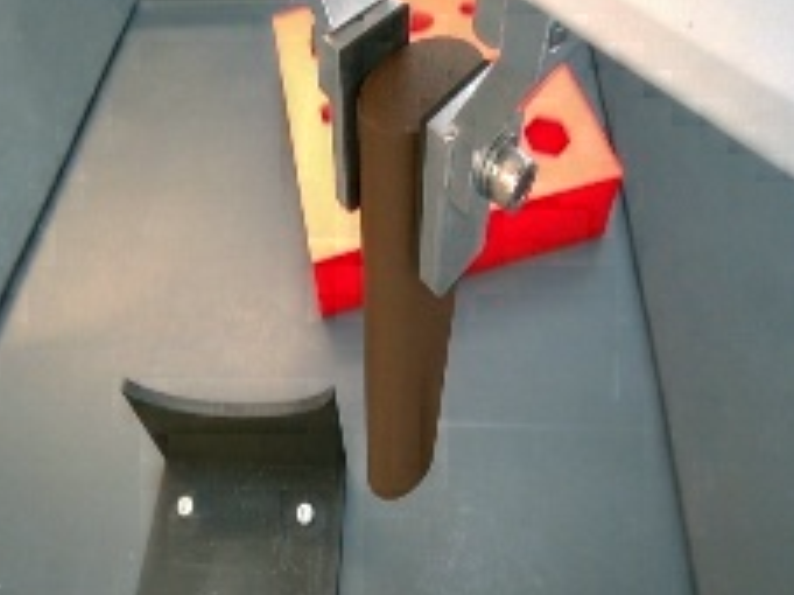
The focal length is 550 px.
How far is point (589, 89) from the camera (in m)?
0.51
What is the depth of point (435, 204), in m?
0.13
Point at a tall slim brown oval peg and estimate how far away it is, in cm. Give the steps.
Position in the image: (407, 327)
Edges: (374, 489), (424, 44)
Apparent span = sqrt((424 - 374)^2 + (489 - 44)^2) = 448 px
Actual span ≈ 15.2 cm
Distance from the camera = focal length * actual span / apparent span = 550 * 15.2 / 448 = 18.7 cm
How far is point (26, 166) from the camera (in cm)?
46.8
